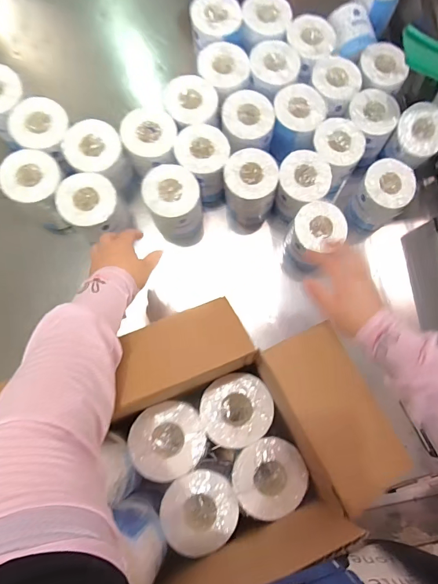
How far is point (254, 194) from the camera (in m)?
0.66
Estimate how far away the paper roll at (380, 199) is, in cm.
73.8
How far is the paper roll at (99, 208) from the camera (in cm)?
65.8
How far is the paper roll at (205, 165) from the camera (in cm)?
70.6
